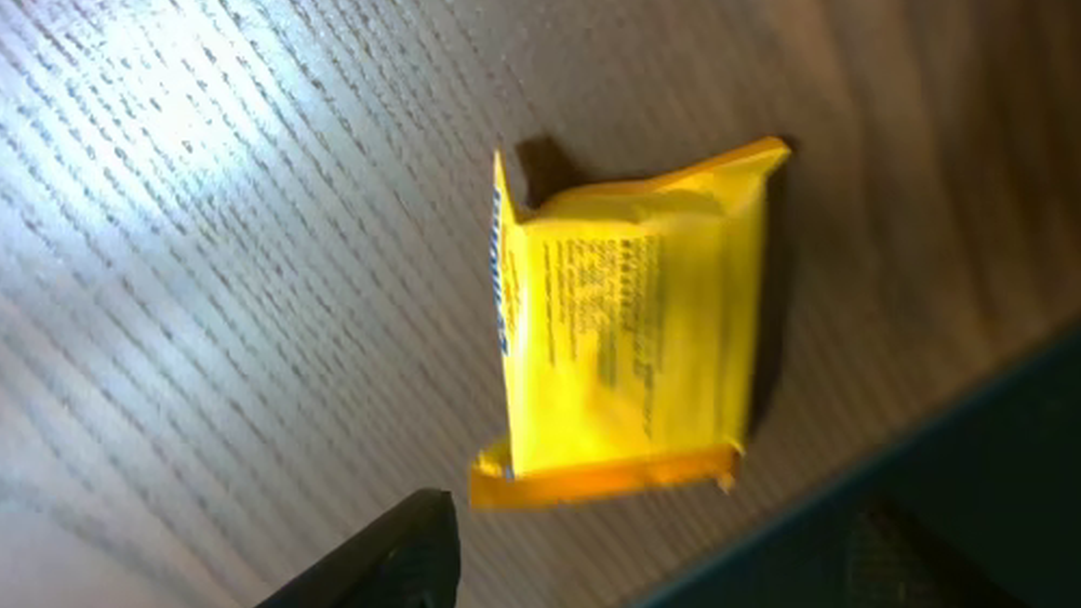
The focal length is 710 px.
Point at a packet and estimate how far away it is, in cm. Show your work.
Position in the image: (625, 325)
Edges: (498, 312), (759, 333)
Size in the image = sqrt((759 - 498)^2 + (333 - 312)^2) = 262 px
Real size ≈ 5.2 cm
Depth = focal length * real size / size in the image = 710 * 5.2 / 262 = 14.1 cm
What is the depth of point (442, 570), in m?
0.091
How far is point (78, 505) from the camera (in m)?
0.166
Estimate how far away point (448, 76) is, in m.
0.140
